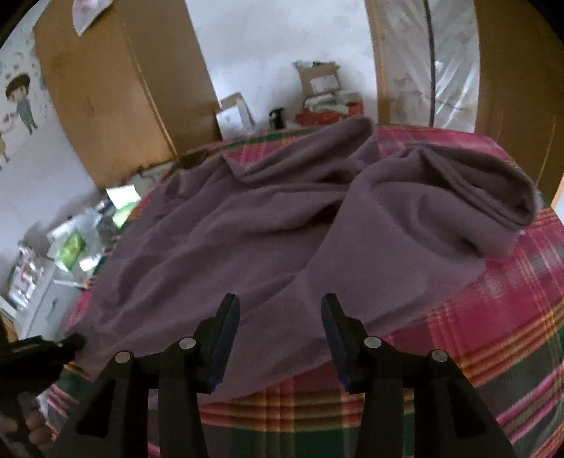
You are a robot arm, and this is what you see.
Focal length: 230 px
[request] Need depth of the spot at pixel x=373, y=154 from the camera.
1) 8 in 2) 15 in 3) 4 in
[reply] 1
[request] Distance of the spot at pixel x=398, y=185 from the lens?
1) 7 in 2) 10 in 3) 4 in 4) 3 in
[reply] 1
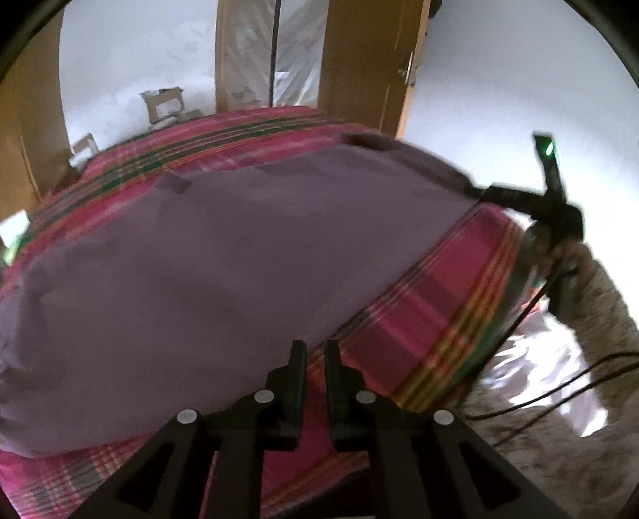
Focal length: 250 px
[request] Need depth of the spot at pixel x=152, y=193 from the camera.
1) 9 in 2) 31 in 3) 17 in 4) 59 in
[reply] 1
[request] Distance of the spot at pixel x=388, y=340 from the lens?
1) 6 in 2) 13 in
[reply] 1
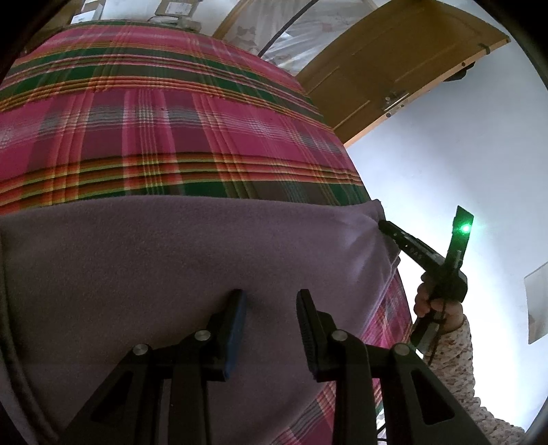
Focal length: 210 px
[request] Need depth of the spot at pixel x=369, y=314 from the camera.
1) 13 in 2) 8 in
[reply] 2
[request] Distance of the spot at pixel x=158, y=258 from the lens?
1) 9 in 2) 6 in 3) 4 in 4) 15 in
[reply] 3
